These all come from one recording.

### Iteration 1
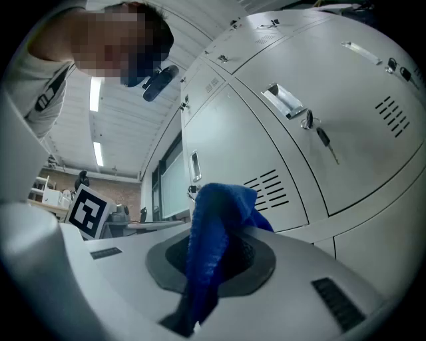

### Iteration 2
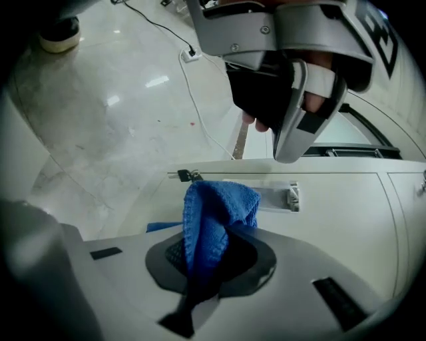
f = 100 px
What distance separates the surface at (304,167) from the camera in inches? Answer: 4.4 inches
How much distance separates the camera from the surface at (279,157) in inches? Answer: 4.0 inches
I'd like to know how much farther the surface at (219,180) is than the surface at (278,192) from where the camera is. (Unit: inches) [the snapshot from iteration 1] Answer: 3.8 inches
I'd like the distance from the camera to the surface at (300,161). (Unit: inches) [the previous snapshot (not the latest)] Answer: 5.2 inches
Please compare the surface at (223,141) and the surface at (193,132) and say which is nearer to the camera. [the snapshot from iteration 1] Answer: the surface at (223,141)
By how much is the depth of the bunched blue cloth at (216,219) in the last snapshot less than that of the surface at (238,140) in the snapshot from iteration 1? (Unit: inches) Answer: 5.7 inches
